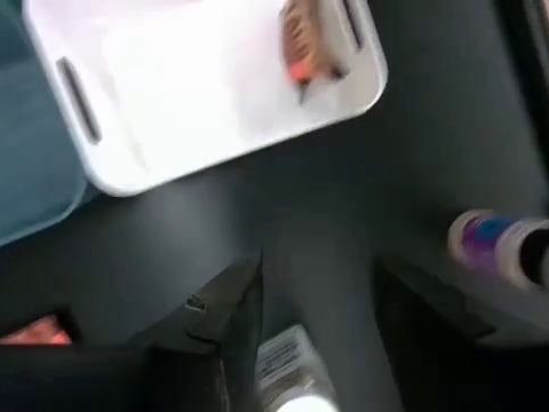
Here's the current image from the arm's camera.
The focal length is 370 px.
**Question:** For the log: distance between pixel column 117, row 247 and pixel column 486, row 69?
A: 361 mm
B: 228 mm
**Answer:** A

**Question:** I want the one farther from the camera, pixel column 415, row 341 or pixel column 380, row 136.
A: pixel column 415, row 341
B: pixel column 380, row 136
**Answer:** B

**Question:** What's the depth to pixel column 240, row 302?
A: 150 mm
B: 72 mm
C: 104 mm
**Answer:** B

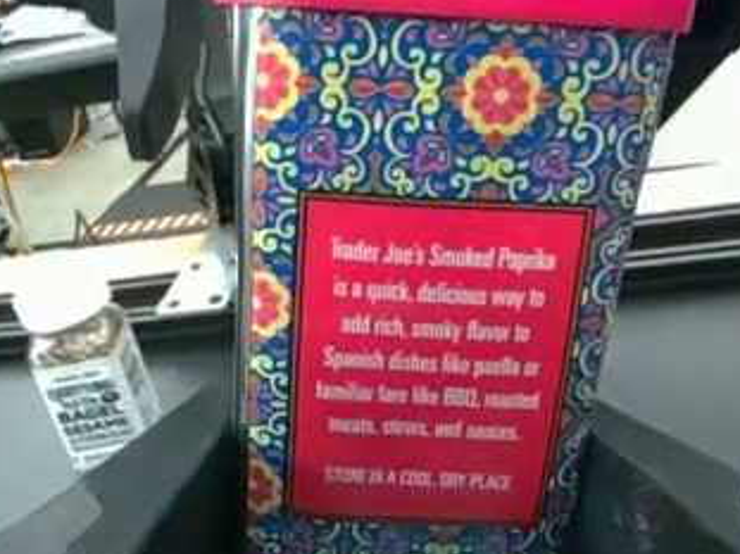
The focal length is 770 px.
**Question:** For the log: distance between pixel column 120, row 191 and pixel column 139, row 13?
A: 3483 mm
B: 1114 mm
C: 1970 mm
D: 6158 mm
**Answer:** A

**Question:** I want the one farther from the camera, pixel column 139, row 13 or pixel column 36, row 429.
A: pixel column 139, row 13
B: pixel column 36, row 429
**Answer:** B

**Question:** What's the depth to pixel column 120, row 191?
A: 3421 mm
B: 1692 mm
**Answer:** A

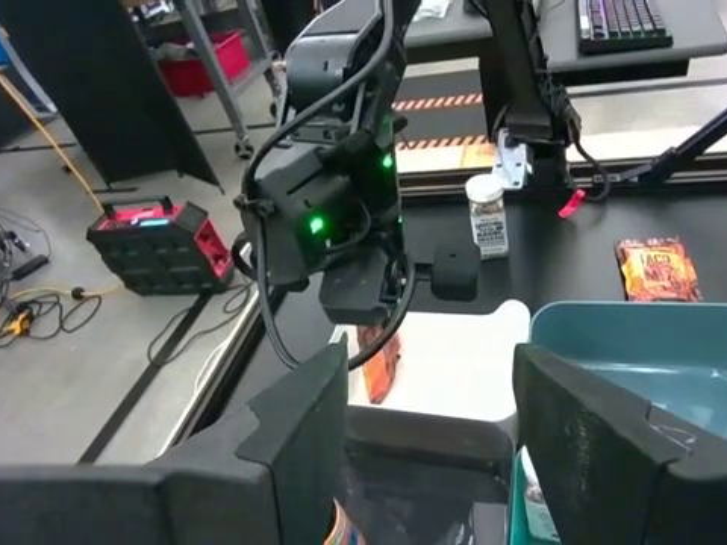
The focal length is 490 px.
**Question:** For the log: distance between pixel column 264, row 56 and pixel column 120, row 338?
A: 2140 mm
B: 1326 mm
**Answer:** A

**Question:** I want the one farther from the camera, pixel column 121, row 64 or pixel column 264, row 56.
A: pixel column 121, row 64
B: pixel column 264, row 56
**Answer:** B

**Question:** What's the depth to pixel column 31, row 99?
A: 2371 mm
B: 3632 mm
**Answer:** B

